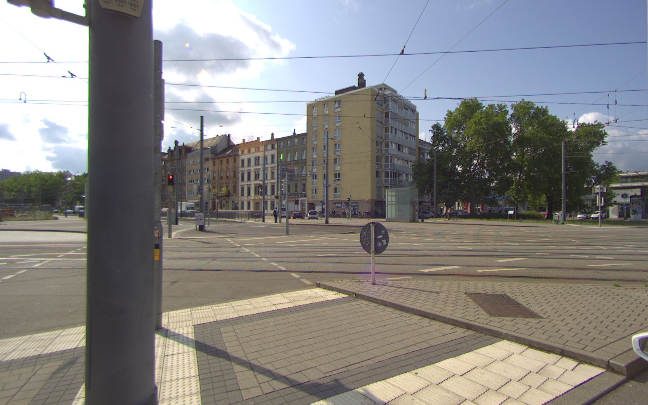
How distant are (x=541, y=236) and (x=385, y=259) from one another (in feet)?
43.3

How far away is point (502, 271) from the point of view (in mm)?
7850

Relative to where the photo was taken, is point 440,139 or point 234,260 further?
point 440,139

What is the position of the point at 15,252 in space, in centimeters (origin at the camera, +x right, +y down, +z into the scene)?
(-944, 139, 1009)

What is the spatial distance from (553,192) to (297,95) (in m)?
68.2

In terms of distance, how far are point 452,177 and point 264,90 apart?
60.7m

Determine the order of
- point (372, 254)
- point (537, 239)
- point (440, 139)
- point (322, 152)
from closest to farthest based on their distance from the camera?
point (372, 254) < point (537, 239) < point (440, 139) < point (322, 152)

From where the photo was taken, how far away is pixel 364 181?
60653 mm

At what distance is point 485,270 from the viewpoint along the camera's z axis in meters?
8.09

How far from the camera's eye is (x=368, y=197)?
59783 mm

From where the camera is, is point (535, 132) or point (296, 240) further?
point (535, 132)

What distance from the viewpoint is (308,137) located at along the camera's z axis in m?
69.7

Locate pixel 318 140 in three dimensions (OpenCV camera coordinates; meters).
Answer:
(-1.66, -12.69, 67.91)

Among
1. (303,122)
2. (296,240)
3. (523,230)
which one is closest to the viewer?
(303,122)

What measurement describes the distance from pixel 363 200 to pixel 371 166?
20.5 ft

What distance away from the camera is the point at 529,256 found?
10.4 m

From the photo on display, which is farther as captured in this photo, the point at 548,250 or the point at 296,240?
the point at 296,240

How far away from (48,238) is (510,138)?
67.0 metres

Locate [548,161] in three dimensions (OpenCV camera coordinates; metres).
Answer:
(35.64, -6.65, 53.33)

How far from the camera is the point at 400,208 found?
43.8 m

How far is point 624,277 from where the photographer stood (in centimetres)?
654

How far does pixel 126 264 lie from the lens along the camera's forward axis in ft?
27.2

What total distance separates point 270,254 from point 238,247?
7.34 ft
